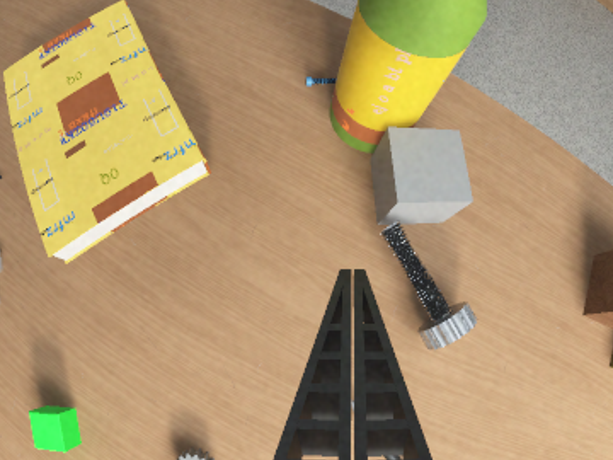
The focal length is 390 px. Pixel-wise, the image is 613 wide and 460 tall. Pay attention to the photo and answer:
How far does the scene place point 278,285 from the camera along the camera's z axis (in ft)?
0.85

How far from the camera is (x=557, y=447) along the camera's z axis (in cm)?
23.7

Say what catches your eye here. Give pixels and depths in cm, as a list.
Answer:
- bolt (429,295): 23.7 cm
- cube (419,176): 23.0 cm
- book (97,132): 24.9 cm
- bottle (414,16): 15.3 cm

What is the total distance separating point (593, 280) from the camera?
10.60 inches

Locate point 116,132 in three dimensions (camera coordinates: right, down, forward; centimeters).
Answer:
(-13.6, -6.8, 25.0)

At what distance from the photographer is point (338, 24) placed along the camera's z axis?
0.32 meters

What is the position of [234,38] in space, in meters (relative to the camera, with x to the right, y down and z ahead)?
(-0.066, -0.164, 0.306)

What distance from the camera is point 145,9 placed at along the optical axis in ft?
1.02

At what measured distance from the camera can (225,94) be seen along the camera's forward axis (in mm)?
291

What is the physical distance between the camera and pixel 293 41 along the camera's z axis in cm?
30.9

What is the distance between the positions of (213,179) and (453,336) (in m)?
0.19

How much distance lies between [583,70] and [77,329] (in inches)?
68.20

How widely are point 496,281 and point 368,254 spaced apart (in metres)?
0.10

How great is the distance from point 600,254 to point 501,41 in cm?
122.9

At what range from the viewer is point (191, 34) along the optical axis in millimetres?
305
